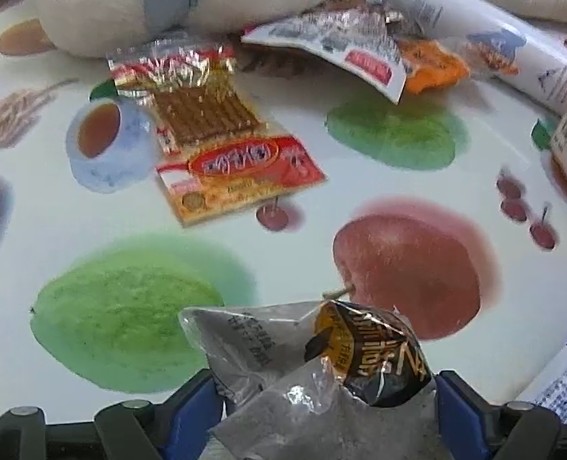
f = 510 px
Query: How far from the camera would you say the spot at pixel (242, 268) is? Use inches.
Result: About 9.9 in.
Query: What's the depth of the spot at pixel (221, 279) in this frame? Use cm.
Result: About 24.7 cm.
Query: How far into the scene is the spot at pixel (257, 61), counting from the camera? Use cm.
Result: Approximately 37.4 cm.
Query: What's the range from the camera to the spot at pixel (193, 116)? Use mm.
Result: I'd estimate 319 mm.
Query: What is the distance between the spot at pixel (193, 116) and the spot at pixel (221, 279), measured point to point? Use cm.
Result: About 12.5 cm.
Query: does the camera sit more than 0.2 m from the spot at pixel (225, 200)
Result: yep
